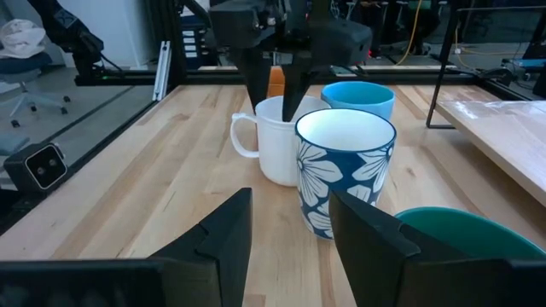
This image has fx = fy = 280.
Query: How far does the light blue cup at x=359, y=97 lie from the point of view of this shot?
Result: ~38.1 cm
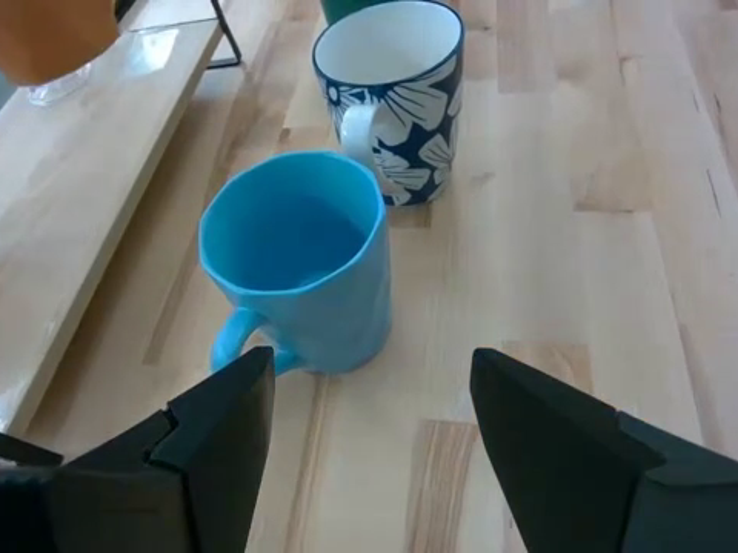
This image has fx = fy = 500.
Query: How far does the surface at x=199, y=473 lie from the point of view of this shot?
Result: ~6.1 cm
